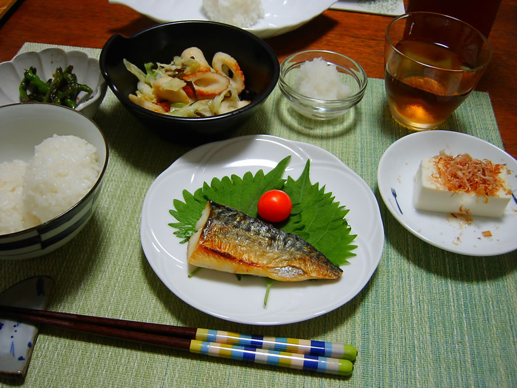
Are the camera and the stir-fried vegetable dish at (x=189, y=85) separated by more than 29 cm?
yes

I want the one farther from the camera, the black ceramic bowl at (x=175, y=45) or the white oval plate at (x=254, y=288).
I think the black ceramic bowl.

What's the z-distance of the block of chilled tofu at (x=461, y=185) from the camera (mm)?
It's 399 mm away.

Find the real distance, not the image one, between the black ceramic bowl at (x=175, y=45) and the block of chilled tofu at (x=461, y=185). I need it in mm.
Around 292 mm, point to point.

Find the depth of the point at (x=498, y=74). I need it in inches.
I'd estimate 21.4 in.

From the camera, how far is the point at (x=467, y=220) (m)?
About 0.409 m from the camera.

